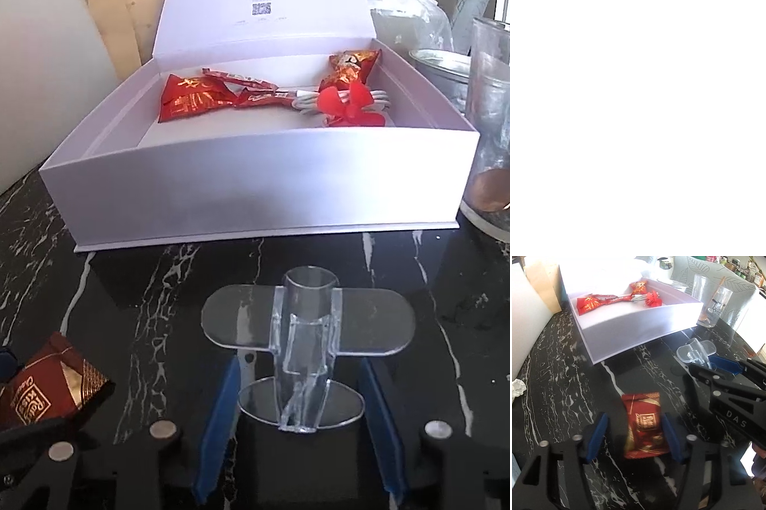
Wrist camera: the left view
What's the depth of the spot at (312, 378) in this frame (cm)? around 10.8 centimetres
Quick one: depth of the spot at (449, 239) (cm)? around 16.6 centimetres
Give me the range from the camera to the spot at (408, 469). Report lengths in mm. around 61 millimetres
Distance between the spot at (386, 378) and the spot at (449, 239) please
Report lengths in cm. around 10.4 centimetres
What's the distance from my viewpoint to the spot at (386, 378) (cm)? around 9.8 centimetres
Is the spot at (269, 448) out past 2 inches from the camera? yes
